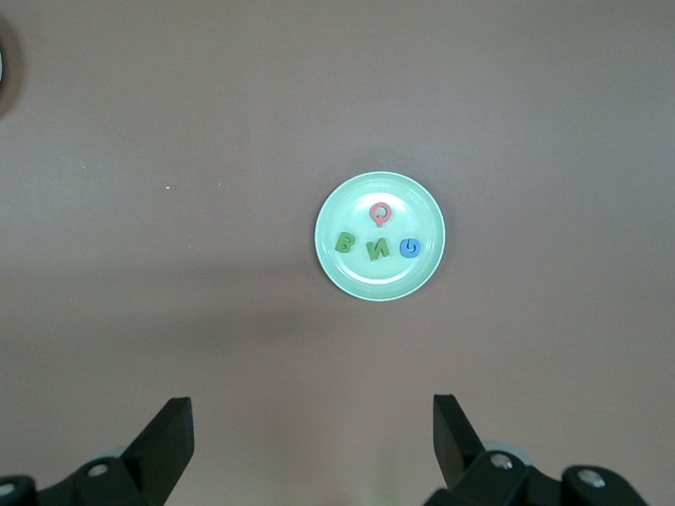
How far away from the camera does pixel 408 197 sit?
62.8cm

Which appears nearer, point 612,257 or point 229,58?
point 229,58

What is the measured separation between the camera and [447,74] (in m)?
0.61

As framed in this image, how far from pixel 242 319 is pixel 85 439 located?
1.138 ft

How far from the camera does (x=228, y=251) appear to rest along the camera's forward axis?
647 millimetres

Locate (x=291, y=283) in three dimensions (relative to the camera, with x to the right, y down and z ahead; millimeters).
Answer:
(-77, 45, 654)

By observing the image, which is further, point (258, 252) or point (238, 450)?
point (238, 450)

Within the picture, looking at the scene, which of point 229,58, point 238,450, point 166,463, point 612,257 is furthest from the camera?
point 238,450

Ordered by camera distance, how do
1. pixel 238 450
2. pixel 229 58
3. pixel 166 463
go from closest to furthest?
1. pixel 166 463
2. pixel 229 58
3. pixel 238 450

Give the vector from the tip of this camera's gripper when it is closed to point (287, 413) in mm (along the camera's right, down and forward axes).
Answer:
(-77, 208, 520)

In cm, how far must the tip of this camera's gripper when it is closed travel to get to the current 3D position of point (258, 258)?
50.2

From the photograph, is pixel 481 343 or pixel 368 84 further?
pixel 481 343

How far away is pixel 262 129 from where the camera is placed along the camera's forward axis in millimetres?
623

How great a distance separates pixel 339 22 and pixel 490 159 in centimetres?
30.8

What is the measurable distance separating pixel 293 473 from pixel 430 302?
0.38 metres

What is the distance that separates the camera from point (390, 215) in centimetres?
63.4

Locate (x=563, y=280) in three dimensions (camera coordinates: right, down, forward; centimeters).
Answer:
(36.0, 4.2, 65.3)

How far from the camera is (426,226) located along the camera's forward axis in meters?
0.63

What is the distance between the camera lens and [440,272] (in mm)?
652

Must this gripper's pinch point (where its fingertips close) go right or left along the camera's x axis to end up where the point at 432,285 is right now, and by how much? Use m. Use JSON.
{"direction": "right", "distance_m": 0.160}

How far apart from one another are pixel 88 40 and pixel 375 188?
0.49 meters

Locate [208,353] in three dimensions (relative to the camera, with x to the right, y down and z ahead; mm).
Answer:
(-217, 163, 670)

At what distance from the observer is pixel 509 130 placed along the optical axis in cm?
62.3

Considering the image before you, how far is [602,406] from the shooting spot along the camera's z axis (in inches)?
26.87

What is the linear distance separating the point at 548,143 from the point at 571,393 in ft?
1.36

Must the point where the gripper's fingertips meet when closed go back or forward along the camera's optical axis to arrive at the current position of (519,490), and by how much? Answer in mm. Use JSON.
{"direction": "back", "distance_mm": 70}

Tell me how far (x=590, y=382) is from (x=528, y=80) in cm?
49.9
